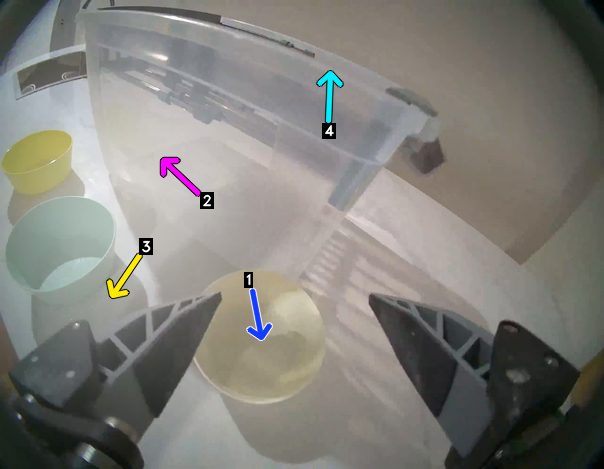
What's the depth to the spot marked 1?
Approximately 23.1 cm
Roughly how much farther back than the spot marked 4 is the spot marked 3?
Approximately 10.0 cm
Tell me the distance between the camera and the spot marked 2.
Approximately 22.3 cm
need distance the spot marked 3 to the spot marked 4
Approximately 26.7 cm
